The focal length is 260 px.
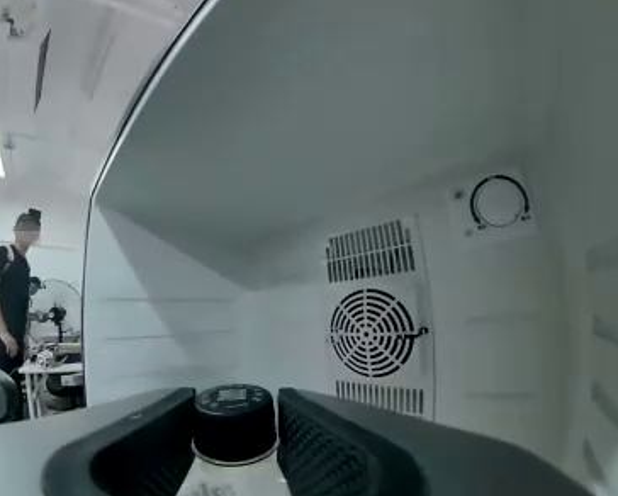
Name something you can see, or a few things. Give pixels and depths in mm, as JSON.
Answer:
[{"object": "fan grille", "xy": [377, 330], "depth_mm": 237}]

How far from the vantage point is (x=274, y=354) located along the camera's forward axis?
311 millimetres

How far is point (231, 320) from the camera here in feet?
1.047

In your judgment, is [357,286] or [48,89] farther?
[48,89]

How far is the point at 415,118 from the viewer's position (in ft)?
0.499

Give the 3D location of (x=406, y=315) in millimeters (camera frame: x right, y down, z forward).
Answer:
(88, 58, 227)

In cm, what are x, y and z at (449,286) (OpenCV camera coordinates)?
(11.8, 3.0, 21.2)

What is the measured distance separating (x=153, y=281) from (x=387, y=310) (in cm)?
24.3

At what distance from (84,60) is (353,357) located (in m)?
2.807

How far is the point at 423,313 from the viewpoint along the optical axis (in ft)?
0.721

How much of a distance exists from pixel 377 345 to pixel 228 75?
9.42 inches

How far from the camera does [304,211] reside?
0.273 metres

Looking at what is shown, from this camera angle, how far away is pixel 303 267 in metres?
0.303

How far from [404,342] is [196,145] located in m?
0.234

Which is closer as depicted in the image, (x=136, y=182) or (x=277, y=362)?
(x=136, y=182)

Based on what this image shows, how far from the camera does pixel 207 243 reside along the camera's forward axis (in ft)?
1.021

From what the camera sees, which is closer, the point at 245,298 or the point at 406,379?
the point at 406,379

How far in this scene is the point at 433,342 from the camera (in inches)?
8.31
